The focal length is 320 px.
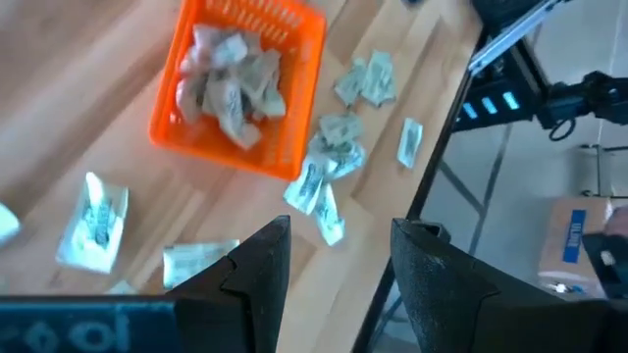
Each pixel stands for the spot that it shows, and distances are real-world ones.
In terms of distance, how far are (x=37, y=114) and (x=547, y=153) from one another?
3311 mm

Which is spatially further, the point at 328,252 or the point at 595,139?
the point at 595,139

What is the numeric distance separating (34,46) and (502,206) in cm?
253.4

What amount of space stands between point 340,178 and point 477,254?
2004mm

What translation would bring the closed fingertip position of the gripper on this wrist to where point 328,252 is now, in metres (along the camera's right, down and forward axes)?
(0.003, 0.059, 0.230)

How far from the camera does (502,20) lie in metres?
0.520

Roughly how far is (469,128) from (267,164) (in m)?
0.624

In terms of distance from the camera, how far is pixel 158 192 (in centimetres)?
24.9

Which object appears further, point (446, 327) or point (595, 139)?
point (595, 139)

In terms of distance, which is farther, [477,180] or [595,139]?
[595,139]

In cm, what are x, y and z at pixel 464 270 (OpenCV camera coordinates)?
(3.2, 2.0, 6.9)

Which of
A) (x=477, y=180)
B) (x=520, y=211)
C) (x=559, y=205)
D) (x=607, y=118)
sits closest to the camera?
(x=607, y=118)

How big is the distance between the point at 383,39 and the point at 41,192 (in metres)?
0.383

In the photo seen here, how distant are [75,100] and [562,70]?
3441 millimetres

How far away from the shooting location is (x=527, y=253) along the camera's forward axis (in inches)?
94.22

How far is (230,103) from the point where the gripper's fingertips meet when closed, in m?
0.191

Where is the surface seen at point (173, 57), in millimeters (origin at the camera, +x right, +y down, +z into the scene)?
(-95, -81, 209)

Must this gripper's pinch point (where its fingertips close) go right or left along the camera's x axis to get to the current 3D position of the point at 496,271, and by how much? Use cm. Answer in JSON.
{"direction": "right", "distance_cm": 3.0}

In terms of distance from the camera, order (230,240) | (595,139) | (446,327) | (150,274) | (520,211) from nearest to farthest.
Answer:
(446,327) < (150,274) < (230,240) < (520,211) < (595,139)

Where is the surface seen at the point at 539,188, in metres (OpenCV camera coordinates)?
(1.824, 0.076, 2.574)

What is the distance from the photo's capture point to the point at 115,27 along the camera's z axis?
9.39 inches

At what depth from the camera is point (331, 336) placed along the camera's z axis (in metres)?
0.336

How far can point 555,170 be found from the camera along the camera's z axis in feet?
9.148

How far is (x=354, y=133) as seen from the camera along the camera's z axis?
0.353 meters

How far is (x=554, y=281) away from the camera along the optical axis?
2.285 meters

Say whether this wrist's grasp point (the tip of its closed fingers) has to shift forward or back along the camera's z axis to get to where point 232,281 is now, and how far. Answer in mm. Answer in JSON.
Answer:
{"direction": "back", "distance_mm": 46}

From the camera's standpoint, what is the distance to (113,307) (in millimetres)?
35
